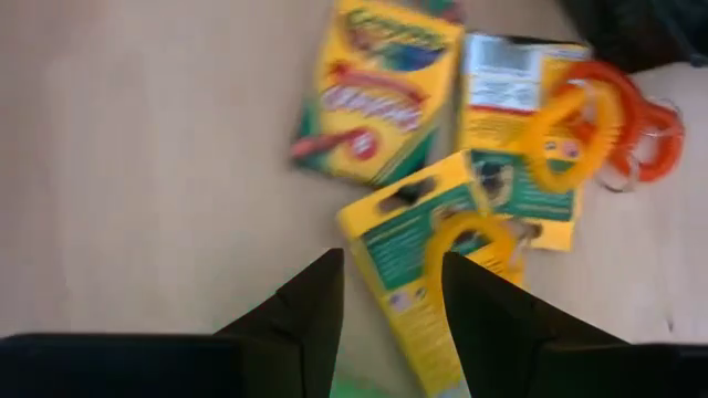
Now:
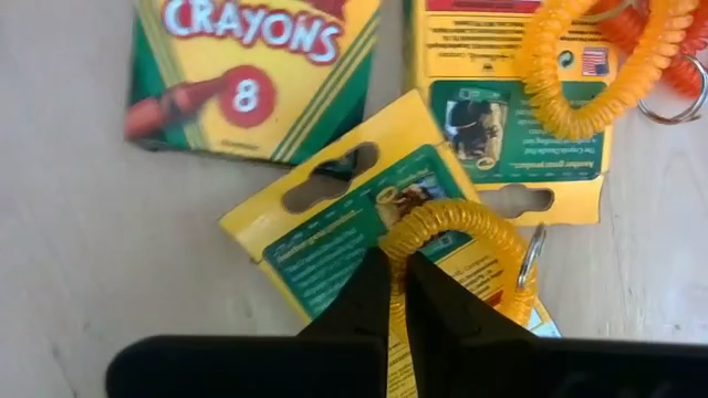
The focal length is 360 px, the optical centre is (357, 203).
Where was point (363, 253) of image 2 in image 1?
[420, 244]
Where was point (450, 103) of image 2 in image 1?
[480, 162]
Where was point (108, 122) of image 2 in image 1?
[277, 150]
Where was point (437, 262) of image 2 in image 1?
[465, 255]
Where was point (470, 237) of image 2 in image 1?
[485, 242]
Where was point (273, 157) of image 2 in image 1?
[371, 180]
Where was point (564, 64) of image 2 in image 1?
[549, 148]
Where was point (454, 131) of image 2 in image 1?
[481, 179]
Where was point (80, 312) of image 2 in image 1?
[236, 262]
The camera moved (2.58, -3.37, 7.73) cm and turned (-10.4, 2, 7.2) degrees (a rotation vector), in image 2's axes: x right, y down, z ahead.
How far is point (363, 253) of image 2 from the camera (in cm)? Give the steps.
Same point in image 1: (420, 244)
Lens distortion: small
With the camera's turn undone = (420, 244) rotated by (10.4, -2, -7.2) degrees = (408, 171)
Shift in y = 171 - 253 = -82 px
Pixels from centre = 171 - 203 = -32 px
Depth = (focal length * move down - pixels from centre * move ahead) / shift = (360 * (-3.37) - (-32) * 7.73) / (-82) = (-1213.2 - (-247.36)) / (-82) = -965.84 / (-82) = 11.8 cm
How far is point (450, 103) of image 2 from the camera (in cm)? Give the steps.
Same point in image 1: (480, 162)
Lens distortion: small
With the camera's turn undone = (480, 162) rotated by (10.4, -2, -7.2) degrees = (461, 80)
Shift in y = 80 - 103 = -23 px
Pixels from centre = 80 - 203 = -123 px
Depth = (focal length * move down - pixels from centre * move ahead) / shift = (360 * (-3.37) - (-123) * 7.73) / (-23) = (-1213.2 - (-950.79)) / (-23) = -262.41 / (-23) = 11.4 cm
